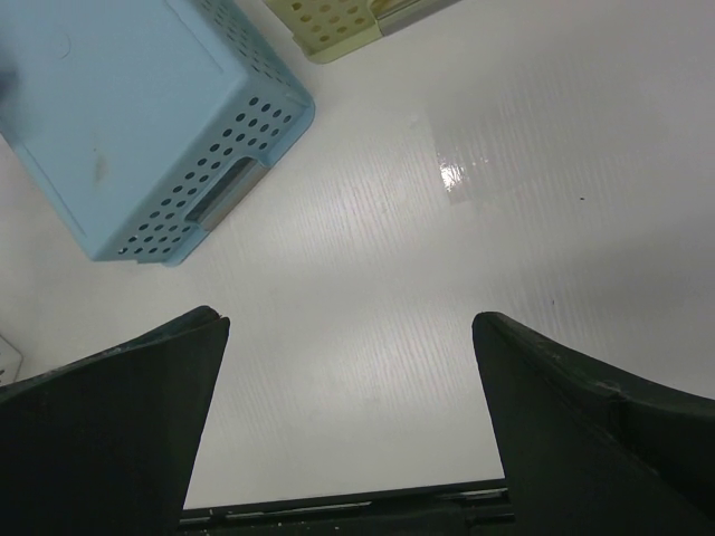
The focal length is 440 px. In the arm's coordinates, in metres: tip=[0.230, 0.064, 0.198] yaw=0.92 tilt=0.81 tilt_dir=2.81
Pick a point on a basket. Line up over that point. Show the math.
Basket: pixel (148, 111)
Going straight down, the gripper lands at: (432, 262)
Gap right in the picture: about -0.187 m
Gap up in the picture: about 0.107 m
Picture right, in the arm's axes = (cos(yaw), sin(yaw)) = (cos(0.92), sin(0.92)) = (0.606, 0.796)
Picture up, in the arm's axes = (-sin(yaw), cos(yaw)) = (-0.796, 0.606)
Move = gap right * picture right + gap up * picture up = -0.187 * (0.606, 0.796) + 0.107 * (-0.796, 0.606) = (-0.198, -0.084) m
Goal = tip + move = (0.230, 0.064) + (-0.198, -0.084) = (0.032, -0.020) m
Distance to move = sqrt((-0.198)^2 + (-0.084)^2) = 0.215 m
Lined up to begin with (within 0.02 m)? 0.215 >= 0.02, so no
